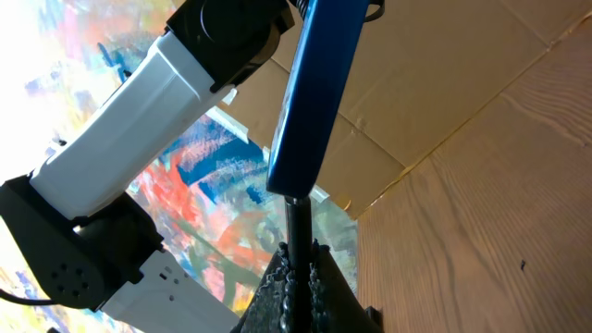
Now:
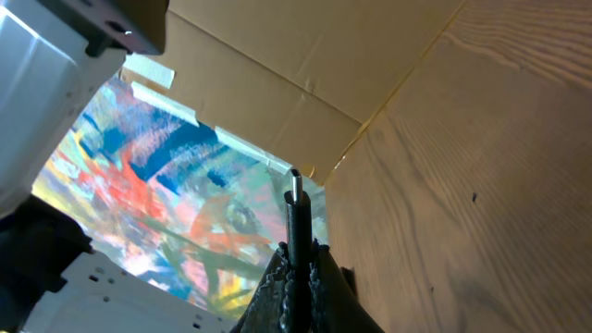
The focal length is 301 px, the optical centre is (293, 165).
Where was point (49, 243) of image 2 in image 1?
[132, 236]
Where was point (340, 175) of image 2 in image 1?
[376, 213]
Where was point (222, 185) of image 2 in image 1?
[258, 202]
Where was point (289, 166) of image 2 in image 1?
[326, 195]
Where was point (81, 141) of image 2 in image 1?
hidden
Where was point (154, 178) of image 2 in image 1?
[197, 184]
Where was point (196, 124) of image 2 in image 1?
[246, 141]
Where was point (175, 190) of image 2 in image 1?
[213, 198]
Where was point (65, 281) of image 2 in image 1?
[142, 275]
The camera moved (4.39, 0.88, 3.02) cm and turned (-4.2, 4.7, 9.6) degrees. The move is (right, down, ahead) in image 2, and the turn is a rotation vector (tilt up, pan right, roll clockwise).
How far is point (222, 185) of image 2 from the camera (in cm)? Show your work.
Same point in image 1: (258, 202)
Lens distortion: small
Corrected for the turn = (258, 202) rotated by (4.2, -4.7, -9.6) degrees = (238, 188)
Shift in x = 238 - 222 = 16 px
Pixels from centre = 238 - 293 = -55 px
Depth = (focal length * move right - pixels from centre * move ahead) / shift = (301 * 4.39 - (-55) * 3.02) / 16 = (1321.39 - (-166.1)) / 16 = 1487.49 / 16 = 93.0 cm
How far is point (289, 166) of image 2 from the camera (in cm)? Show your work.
Same point in image 1: (326, 195)
Lens distortion: small
Corrected for the turn = (326, 195) rotated by (4.2, -4.7, -9.6) degrees = (304, 169)
Shift in x = 304 - 289 = 15 px
Pixels from centre = 304 - 293 = 11 px
Depth = (focal length * move right - pixels from centre * move ahead) / shift = (301 * 4.39 - 11 * 3.02) / 15 = (1321.39 - 33.22) / 15 = 1288.17 / 15 = 85.9 cm
